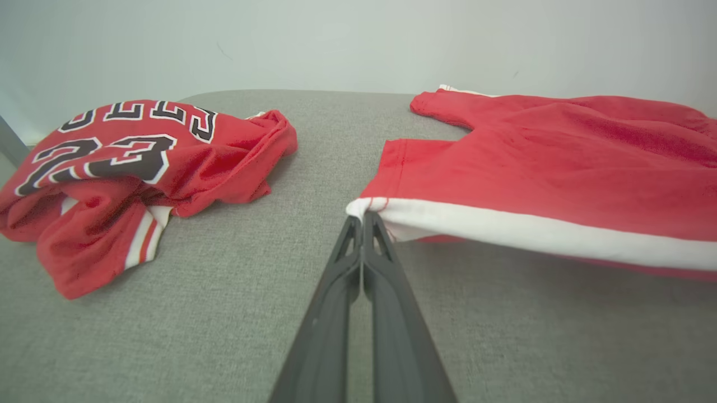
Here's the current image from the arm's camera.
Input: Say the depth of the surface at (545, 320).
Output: about 148 mm
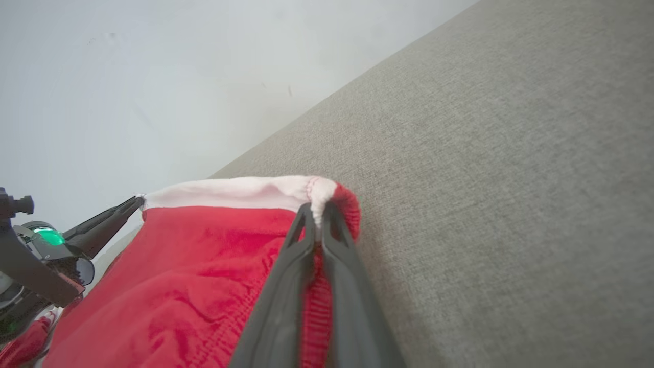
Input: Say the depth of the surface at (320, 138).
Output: about 219 mm
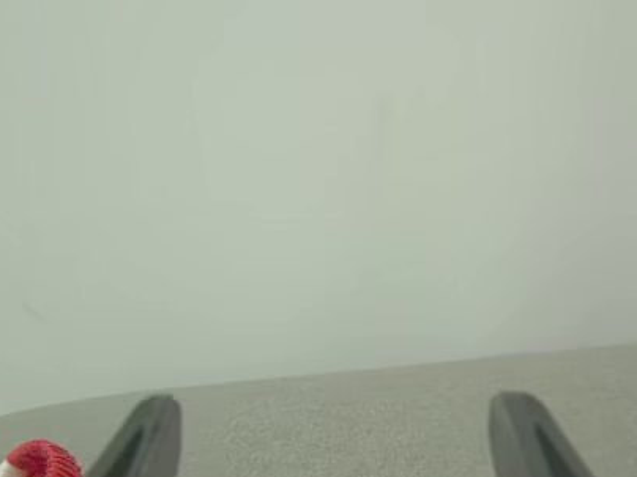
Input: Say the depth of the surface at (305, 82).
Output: about 607 mm
